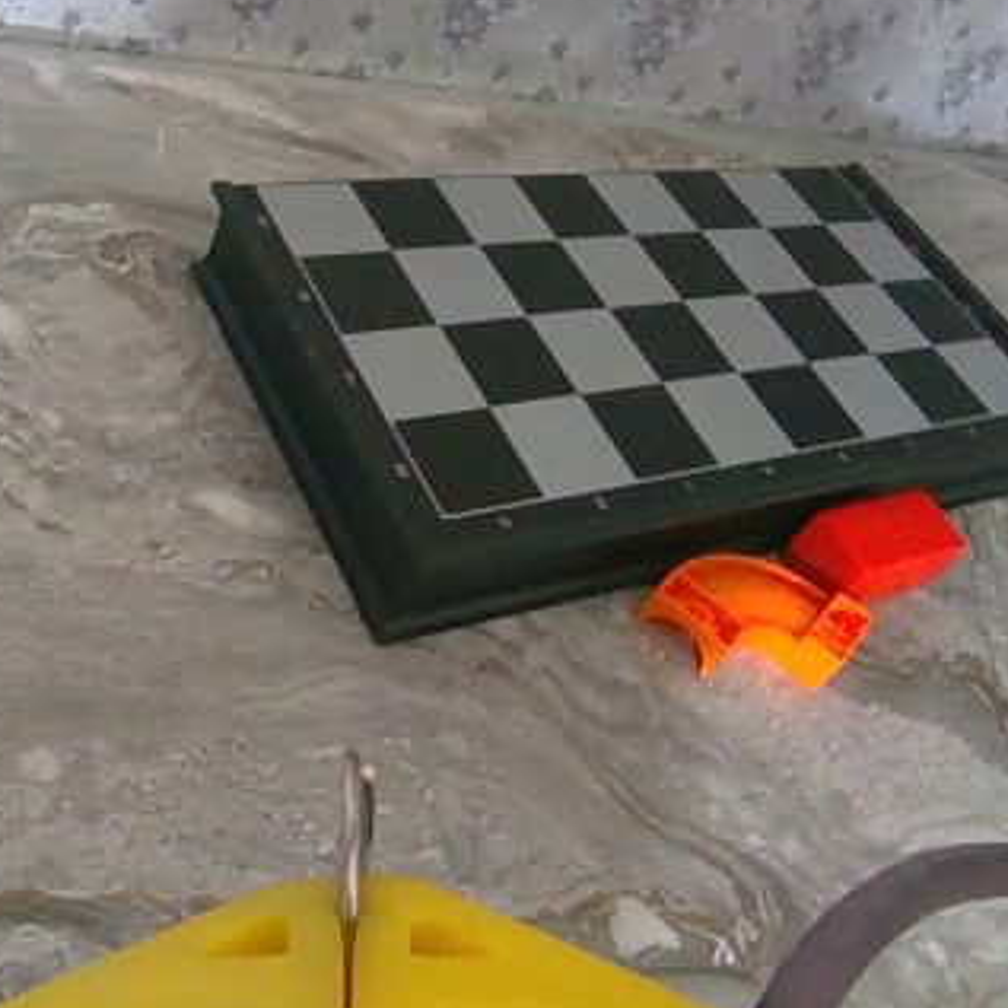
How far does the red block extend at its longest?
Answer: My estimate is 6.7 centimetres.
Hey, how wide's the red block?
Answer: I'd estimate 3.6 centimetres.
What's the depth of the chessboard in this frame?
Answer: About 44.1 centimetres.
